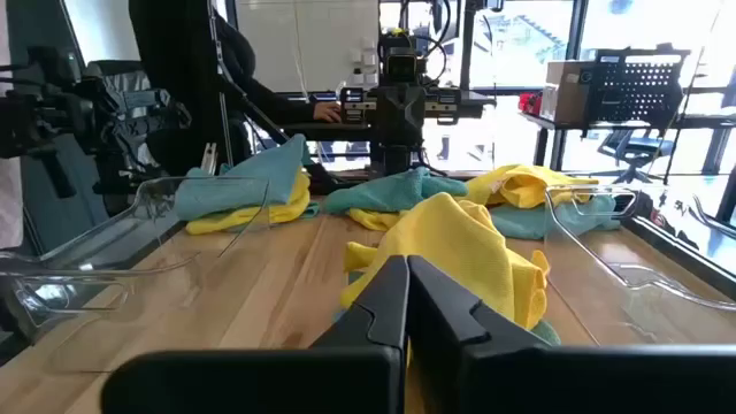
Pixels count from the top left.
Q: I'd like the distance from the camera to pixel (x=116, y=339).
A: approximately 14.3 in
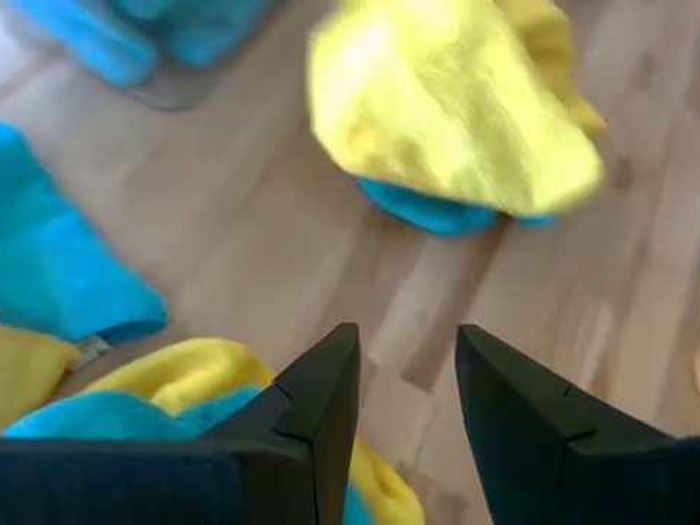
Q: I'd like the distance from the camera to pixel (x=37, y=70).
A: approximately 12.0 in
